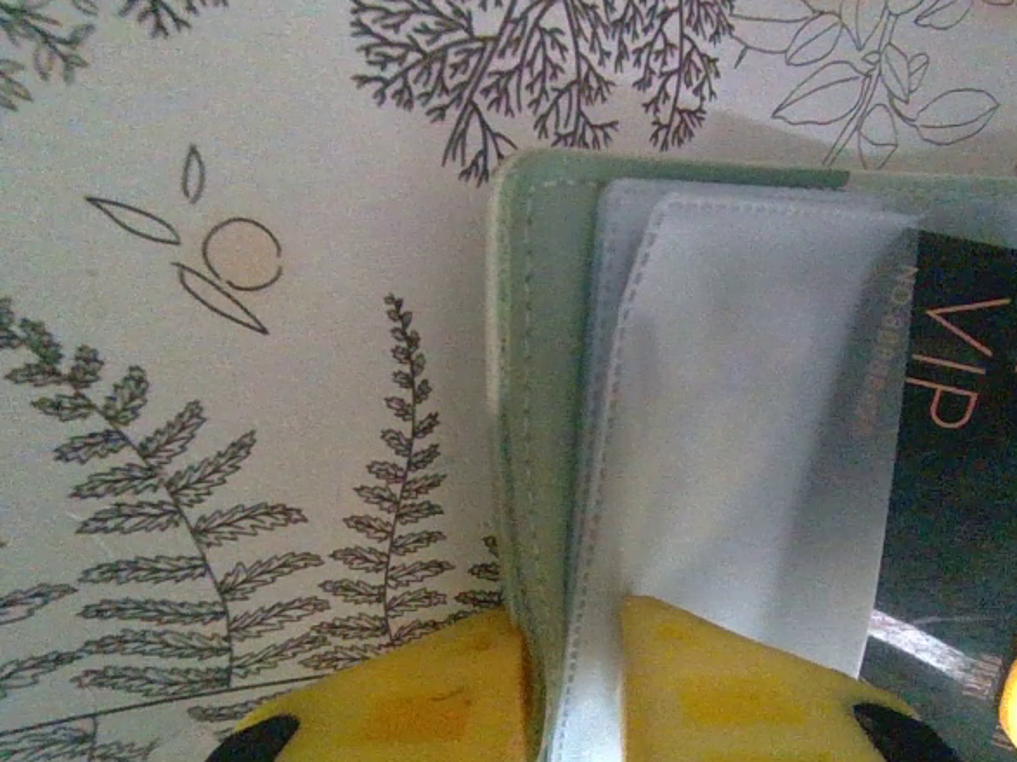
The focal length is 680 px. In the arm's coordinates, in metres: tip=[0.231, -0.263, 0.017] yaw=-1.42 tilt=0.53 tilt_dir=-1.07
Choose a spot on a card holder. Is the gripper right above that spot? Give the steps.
Card holder: at (537, 404)
Spot straight below the gripper: (573, 635)
Offset right in the picture: about -0.004 m
Offset up in the picture: about 0.034 m
Picture right, in the arm's axes = (cos(yaw), sin(yaw)) = (cos(-1.42), sin(-1.42)) = (0.150, -0.989)
Picture up, in the arm's axes = (-sin(yaw), cos(yaw)) = (0.989, 0.150)
Move = offset right * picture right + offset up * picture up = -0.004 * (0.150, -0.989) + 0.034 * (0.989, 0.150) = (0.033, 0.009) m
Target = tip + move = (0.231, -0.263) + (0.033, 0.009) = (0.264, -0.254) m
Distance to move = sqrt(0.033^2 + 0.009^2) = 0.034 m
Lined up (within 0.02 m)? 0.034 >= 0.02, so no
